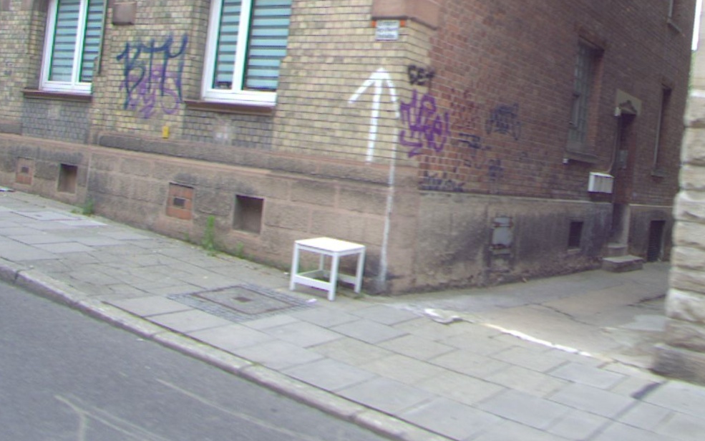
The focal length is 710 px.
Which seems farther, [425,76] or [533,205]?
[533,205]

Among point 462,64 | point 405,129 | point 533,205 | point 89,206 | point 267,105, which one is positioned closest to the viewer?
point 405,129

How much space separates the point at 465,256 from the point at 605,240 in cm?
486

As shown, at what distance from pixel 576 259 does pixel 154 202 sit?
6411mm

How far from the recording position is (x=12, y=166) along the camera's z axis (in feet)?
41.5

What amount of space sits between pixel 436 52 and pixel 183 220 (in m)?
3.91

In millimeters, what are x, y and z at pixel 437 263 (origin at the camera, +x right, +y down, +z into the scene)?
(986, 471, 8102)

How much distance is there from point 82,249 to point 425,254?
3650 mm

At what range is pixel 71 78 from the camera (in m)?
12.3

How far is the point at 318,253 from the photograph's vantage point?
7335mm

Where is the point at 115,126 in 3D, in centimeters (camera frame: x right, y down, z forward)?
(-323, -129, 1053)

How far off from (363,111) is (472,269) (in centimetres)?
242

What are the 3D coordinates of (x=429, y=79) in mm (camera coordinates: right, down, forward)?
(846, -1491, 7644)

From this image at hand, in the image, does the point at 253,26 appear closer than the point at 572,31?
No

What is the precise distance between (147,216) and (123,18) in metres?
2.76

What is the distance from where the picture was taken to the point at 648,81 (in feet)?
43.6

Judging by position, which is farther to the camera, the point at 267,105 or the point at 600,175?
the point at 600,175

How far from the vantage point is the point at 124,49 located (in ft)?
34.2

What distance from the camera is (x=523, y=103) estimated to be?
9.37 metres

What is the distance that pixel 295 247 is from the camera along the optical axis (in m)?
8.16

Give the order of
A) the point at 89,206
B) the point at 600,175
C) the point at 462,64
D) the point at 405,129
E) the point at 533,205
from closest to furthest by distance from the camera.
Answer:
the point at 405,129 → the point at 462,64 → the point at 533,205 → the point at 89,206 → the point at 600,175

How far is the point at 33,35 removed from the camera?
1259 centimetres

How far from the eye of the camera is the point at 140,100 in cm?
1019
